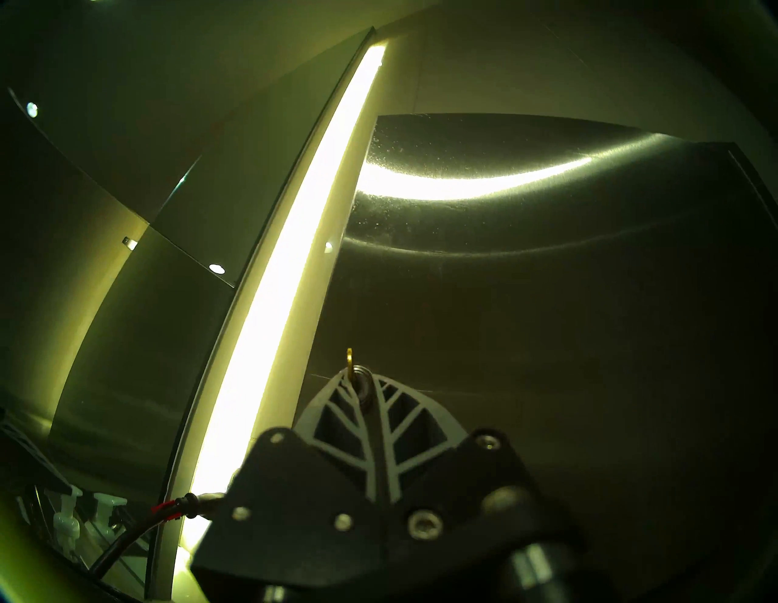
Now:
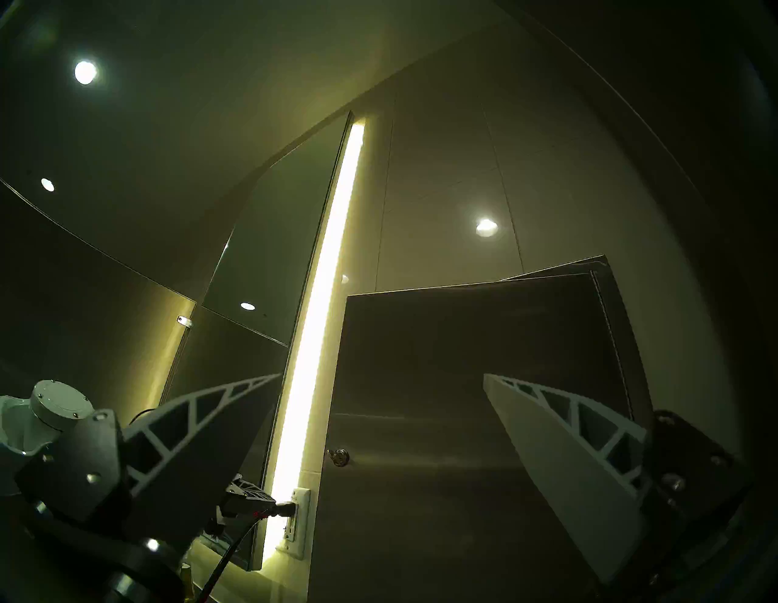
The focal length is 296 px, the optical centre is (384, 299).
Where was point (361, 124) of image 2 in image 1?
[383, 45]
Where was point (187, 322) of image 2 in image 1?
[133, 246]
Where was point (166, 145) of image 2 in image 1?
[155, 60]
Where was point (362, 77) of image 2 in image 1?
[388, 7]
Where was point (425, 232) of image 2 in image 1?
[481, 111]
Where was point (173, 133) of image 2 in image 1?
[166, 47]
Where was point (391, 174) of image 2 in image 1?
[425, 71]
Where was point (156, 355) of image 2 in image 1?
[90, 281]
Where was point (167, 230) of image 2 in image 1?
[139, 163]
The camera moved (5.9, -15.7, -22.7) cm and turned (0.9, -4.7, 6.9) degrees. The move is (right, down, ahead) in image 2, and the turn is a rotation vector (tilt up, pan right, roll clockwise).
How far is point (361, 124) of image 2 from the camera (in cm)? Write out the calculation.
In image 1: (383, 45)
Lens distortion: too large to triangulate
Depth ≈ 114.8 cm
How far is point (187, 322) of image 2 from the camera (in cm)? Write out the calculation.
In image 1: (133, 246)
Lens distortion: too large to triangulate
Depth ≈ 113.7 cm
